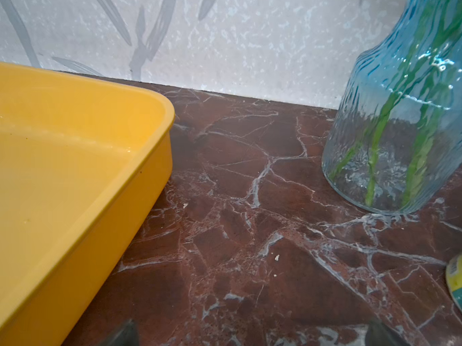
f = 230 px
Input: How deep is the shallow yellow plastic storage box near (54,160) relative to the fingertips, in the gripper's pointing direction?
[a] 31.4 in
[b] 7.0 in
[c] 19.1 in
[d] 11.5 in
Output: [b]
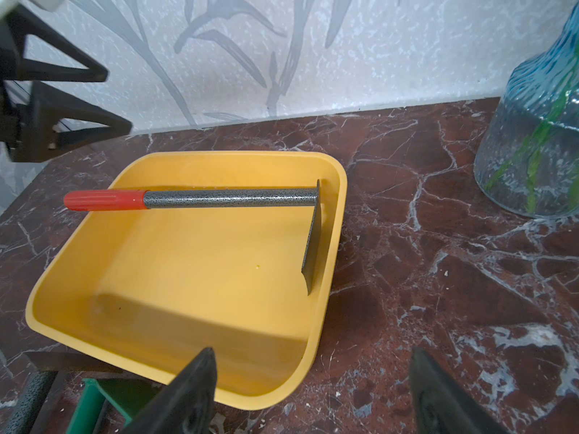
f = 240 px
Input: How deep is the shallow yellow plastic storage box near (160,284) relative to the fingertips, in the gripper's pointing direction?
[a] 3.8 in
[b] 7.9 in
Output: [b]
